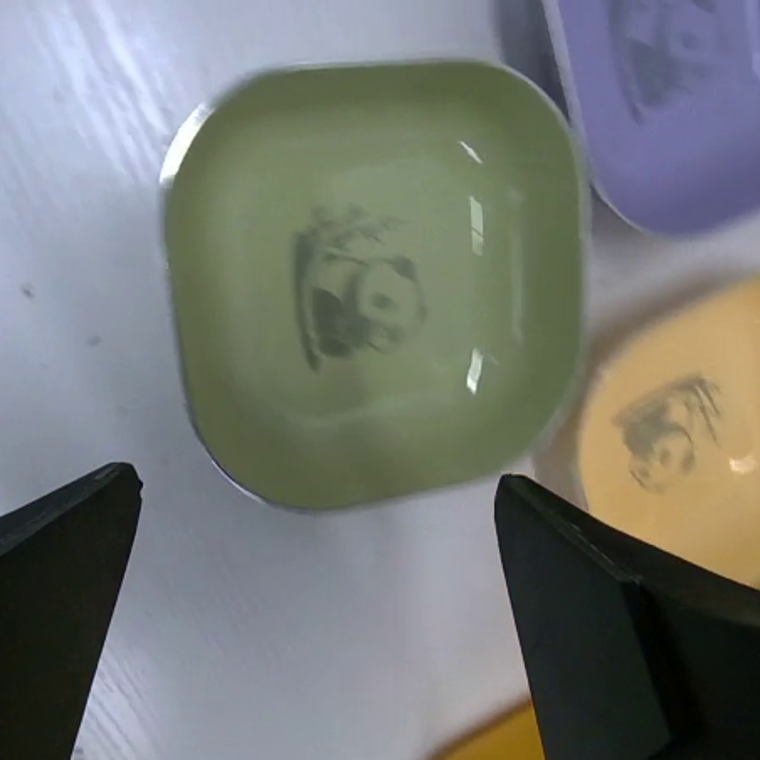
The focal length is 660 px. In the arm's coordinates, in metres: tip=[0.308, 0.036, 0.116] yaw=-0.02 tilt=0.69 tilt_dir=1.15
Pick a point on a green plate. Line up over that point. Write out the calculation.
Green plate: at (375, 222)
Going straight down, the gripper lands at: (241, 388)
Error right in the image ≈ 0.052 m
Error up in the image ≈ 0.059 m
Image right, in the arm's axes = (cos(yaw), sin(yaw)) = (cos(-0.02), sin(-0.02)) = (1.000, -0.020)
Image up, in the arm's axes = (-sin(yaw), cos(yaw)) = (0.020, 1.000)
Move = error right * image right + error up * image up = 0.052 * (1.000, -0.020) + 0.059 * (0.020, 1.000) = (0.053, 0.058) m
New position = tip + move = (0.308, 0.036) + (0.053, 0.058) = (0.361, 0.094) m
Length of the move = sqrt(0.053^2 + 0.058^2) = 0.079 m
Lined up before moving (within 0.02 m)? 0.079 >= 0.02, so no
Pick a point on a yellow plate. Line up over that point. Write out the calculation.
Yellow plate: at (727, 427)
Going straight down, the gripper lands at: (241, 388)
Error right in the image ≈ 0.229 m
Error up in the image ≈ -0.032 m
Image right, in the arm's axes = (cos(yaw), sin(yaw)) = (cos(-0.02), sin(-0.02)) = (1.000, -0.020)
Image up, in the arm's axes = (-sin(yaw), cos(yaw)) = (0.020, 1.000)
Move = error right * image right + error up * image up = 0.229 * (1.000, -0.020) + (-0.032) * (0.020, 1.000) = (0.228, -0.037) m
New position = tip + move = (0.308, 0.036) + (0.228, -0.037) = (0.536, -0.001) m
Length of the move = sqrt(0.228^2 + (-0.037)^2) = 0.231 m
Lined up before moving (within 0.02 m)? 0.231 >= 0.02, so no
